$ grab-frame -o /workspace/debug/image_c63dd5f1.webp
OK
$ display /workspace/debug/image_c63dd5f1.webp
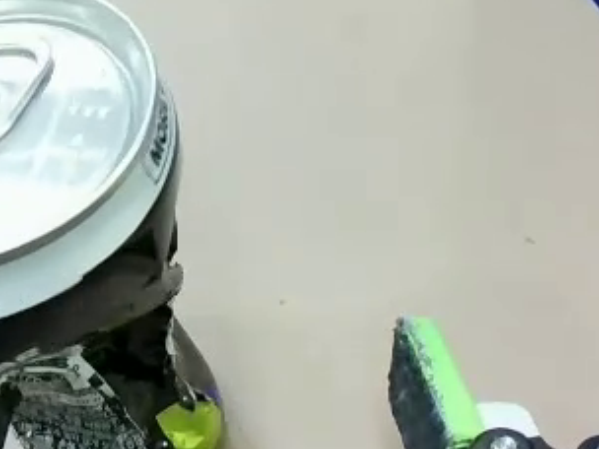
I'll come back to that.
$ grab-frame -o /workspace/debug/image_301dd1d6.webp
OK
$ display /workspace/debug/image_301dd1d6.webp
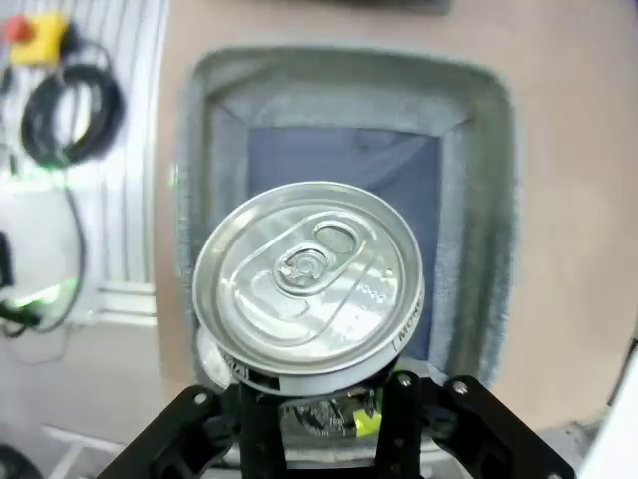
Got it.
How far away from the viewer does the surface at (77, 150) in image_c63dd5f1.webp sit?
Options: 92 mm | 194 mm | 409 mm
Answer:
92 mm
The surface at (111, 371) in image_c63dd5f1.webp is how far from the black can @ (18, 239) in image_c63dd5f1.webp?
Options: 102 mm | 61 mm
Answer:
61 mm
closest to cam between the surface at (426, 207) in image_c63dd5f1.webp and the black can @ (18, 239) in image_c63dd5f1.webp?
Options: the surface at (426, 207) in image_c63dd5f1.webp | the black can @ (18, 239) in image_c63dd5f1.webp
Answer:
the black can @ (18, 239) in image_c63dd5f1.webp
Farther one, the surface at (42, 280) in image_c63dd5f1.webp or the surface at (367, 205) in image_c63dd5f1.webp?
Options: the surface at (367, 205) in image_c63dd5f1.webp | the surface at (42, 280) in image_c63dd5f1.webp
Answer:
the surface at (367, 205) in image_c63dd5f1.webp
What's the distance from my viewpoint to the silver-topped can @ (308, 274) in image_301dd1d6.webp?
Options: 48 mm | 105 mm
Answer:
105 mm
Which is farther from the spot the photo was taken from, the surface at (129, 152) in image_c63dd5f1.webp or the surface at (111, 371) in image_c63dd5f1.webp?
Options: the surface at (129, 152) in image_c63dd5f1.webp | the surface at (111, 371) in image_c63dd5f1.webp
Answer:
the surface at (111, 371) in image_c63dd5f1.webp
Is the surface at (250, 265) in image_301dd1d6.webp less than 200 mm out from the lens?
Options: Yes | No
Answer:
Yes
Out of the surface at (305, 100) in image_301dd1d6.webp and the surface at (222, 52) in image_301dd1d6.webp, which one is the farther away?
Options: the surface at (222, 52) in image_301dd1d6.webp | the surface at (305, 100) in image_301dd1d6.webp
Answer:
the surface at (305, 100) in image_301dd1d6.webp
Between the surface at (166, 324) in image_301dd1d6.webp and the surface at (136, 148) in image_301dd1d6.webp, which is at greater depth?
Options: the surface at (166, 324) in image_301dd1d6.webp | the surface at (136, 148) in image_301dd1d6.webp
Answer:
the surface at (136, 148) in image_301dd1d6.webp
